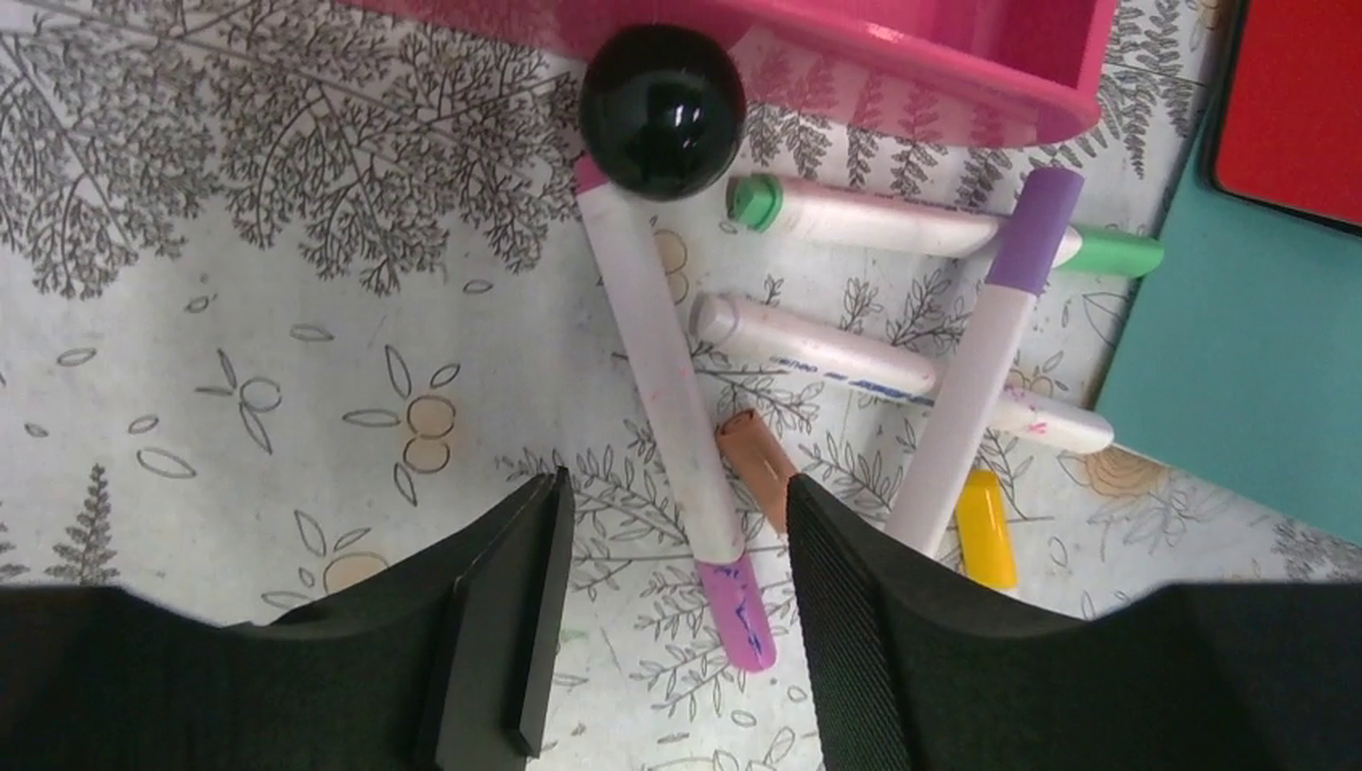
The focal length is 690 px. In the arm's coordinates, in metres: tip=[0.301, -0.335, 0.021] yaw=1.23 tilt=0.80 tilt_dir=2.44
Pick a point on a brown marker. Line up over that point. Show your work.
Brown marker: pixel (749, 445)
Going straight down, the gripper lands at: (664, 472)
Gap right in the image ≈ 0.018 m
Gap up in the image ≈ 0.005 m
Image right, in the arm's axes = (cos(yaw), sin(yaw)) = (cos(1.23), sin(1.23)) = (0.334, 0.942)
Image up, in the arm's axes = (-sin(yaw), cos(yaw)) = (-0.942, 0.334)
Move = gap right × image right + gap up × image up = 0.018 × (0.334, 0.942) + 0.005 × (-0.942, 0.334) = (0.001, 0.019) m
New position = tip + move = (0.301, -0.335) + (0.001, 0.019) = (0.302, -0.316) m
Distance to move = √(0.001² + 0.019²) = 0.019 m
Lined up before the move (within 0.02 m)? 0.019 < 0.02, so yes
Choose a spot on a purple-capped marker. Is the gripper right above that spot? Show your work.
Purple-capped marker: pixel (1033, 232)
Going straight down, the gripper lands at: (664, 472)
Gap right in the image ≈ 0.083 m
Gap up in the image ≈ 0.054 m
Image right, in the arm's axes = (cos(yaw), sin(yaw)) = (cos(1.23), sin(1.23)) = (0.334, 0.942)
Image up, in the arm's axes = (-sin(yaw), cos(yaw)) = (-0.942, 0.334)
Move = gap right × image right + gap up × image up = 0.083 × (0.334, 0.942) + 0.054 × (-0.942, 0.334) = (-0.023, 0.096) m
New position = tip + move = (0.301, -0.335) + (-0.023, 0.096) = (0.278, -0.239) m
Distance to move = √((-0.023)² + 0.096²) = 0.099 m
Lined up (within 0.02 m)? 0.099 ≥ 0.02, so no
